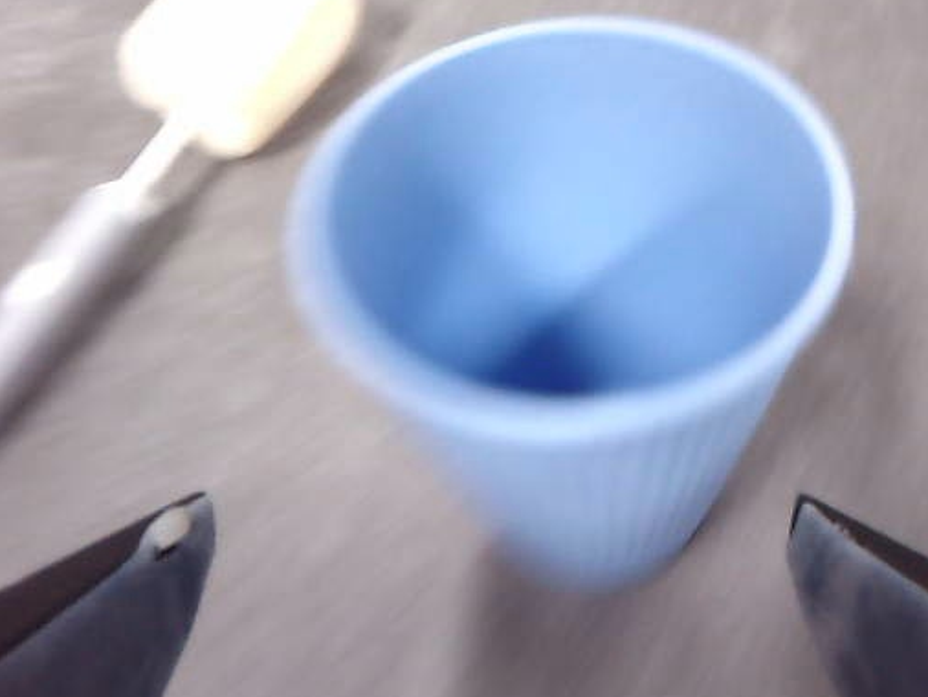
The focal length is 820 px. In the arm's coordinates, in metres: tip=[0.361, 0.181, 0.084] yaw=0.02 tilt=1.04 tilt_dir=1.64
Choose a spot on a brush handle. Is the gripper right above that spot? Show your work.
Brush handle: at (0, 358)
Where the gripper would land: (505, 514)
Error right in the picture: about -0.147 m
Error up in the picture: about 0.083 m
Picture right, in the arm's axes = (cos(yaw), sin(yaw)) = (cos(0.02), sin(0.02)) = (1.000, 0.020)
Picture up, in the arm's axes = (-sin(yaw), cos(yaw)) = (-0.020, 1.000)
Move = error right * picture right + error up * picture up = -0.147 * (1.000, 0.020) + 0.083 * (-0.020, 1.000) = (-0.149, 0.080) m
Target = tip + move = (0.361, 0.181) + (-0.149, 0.080) = (0.212, 0.261) m
Distance to move = sqrt((-0.149)^2 + 0.080^2) = 0.169 m
Lined up (within 0.02 m)? 0.169 >= 0.02, so no
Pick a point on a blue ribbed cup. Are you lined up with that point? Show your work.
Blue ribbed cup: at (571, 237)
Where the gripper would land: (505, 514)
Error right in the picture: about 0.014 m
Error up in the picture: about 0.065 m
Picture right, in the arm's axes = (cos(yaw), sin(yaw)) = (cos(0.02), sin(0.02)) = (1.000, 0.020)
Picture up, in the arm's axes = (-sin(yaw), cos(yaw)) = (-0.020, 1.000)
Move = error right * picture right + error up * picture up = 0.014 * (1.000, 0.020) + 0.065 * (-0.020, 1.000) = (0.013, 0.065) m
Target = tip + move = (0.361, 0.181) + (0.013, 0.065) = (0.374, 0.246) m
Distance to move = sqrt(0.013^2 + 0.065^2) = 0.066 m
Lined up (within 0.02 m)? 0.066 >= 0.02, so no
